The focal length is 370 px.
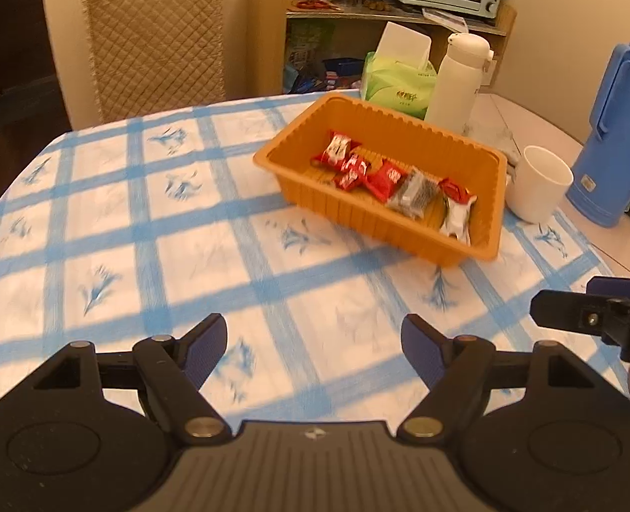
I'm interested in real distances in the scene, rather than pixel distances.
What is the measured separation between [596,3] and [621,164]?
2.616 feet

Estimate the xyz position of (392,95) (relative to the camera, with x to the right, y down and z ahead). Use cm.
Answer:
(12.9, -26.5, 57.1)

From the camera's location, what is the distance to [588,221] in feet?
1.61

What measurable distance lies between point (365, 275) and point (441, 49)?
42.35 inches

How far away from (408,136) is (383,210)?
19.0cm

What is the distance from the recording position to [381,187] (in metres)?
0.46

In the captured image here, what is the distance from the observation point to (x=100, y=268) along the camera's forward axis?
35.2 centimetres

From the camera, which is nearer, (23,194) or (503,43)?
(23,194)

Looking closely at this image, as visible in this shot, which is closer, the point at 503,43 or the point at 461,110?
the point at 461,110

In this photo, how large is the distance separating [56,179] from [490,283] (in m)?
0.58

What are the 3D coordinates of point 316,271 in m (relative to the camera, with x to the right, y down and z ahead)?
(0.001, 0.015, 0.383)

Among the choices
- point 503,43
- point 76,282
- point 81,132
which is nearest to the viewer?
point 76,282

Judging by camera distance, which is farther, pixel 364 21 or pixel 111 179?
pixel 364 21

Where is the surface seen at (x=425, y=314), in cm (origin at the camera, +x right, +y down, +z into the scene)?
(11.0, 5.9, 36.1)

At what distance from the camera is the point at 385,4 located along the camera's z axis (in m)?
0.98

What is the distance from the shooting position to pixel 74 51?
3.156 feet

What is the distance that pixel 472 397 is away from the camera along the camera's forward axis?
7.0cm

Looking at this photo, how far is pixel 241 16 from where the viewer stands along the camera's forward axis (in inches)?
44.21

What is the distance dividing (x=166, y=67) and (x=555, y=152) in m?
1.08

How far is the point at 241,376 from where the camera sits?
304 millimetres

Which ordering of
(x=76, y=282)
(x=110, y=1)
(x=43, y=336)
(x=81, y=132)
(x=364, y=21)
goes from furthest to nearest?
(x=364, y=21), (x=110, y=1), (x=81, y=132), (x=76, y=282), (x=43, y=336)

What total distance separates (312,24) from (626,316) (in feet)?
4.67

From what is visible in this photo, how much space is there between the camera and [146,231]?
0.39 meters
